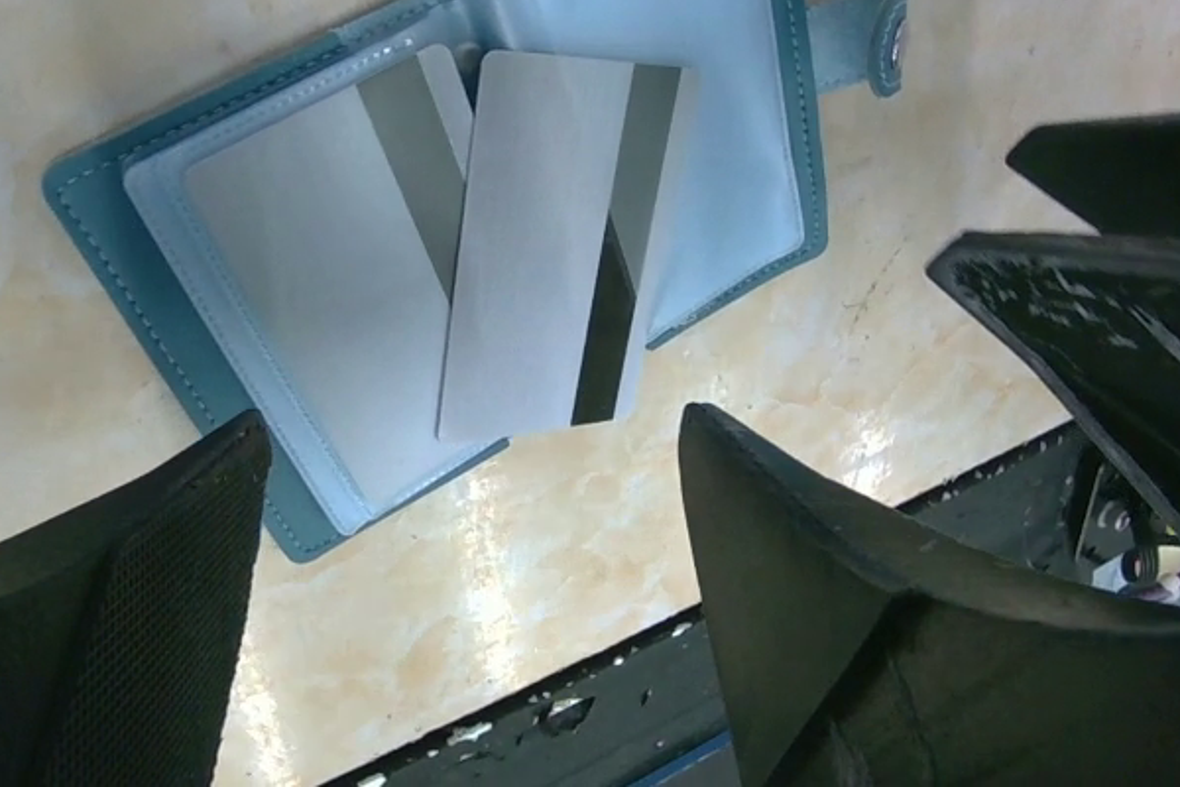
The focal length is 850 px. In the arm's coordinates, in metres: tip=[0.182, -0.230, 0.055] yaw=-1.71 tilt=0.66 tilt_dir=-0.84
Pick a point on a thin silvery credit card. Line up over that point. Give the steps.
Thin silvery credit card: pixel (585, 119)
Spot straight below the gripper: (404, 350)
Offset right in the picture ≈ 0.040 m
Offset up in the picture ≈ 0.046 m
Picture right, in the arm's axes = (cos(yaw), sin(yaw)) = (cos(-1.71), sin(-1.71)) = (-0.139, -0.990)
Picture up, in the arm's axes = (-sin(yaw), cos(yaw)) = (0.990, -0.139)
Move = offset right × picture right + offset up × picture up = 0.040 × (-0.139, -0.990) + 0.046 × (0.990, -0.139) = (0.040, -0.046) m
Goal = tip + move = (0.182, -0.230) + (0.040, -0.046) = (0.222, -0.276) m
Distance to move = √(0.040² + (-0.046)²) = 0.061 m
Lined up before the move (within 0.02 m)? 0.061 ≥ 0.02, so no
